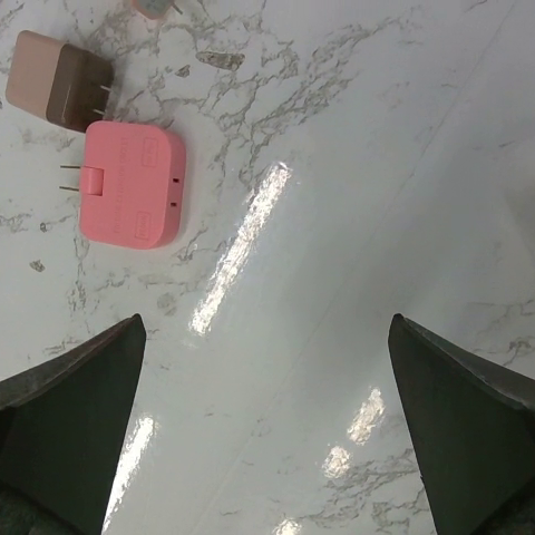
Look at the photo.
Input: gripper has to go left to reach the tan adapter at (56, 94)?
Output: Yes
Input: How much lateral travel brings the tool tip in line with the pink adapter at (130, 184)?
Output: About 7.1cm to the left.
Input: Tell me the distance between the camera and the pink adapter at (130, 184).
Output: Somewhere near 22.8cm.
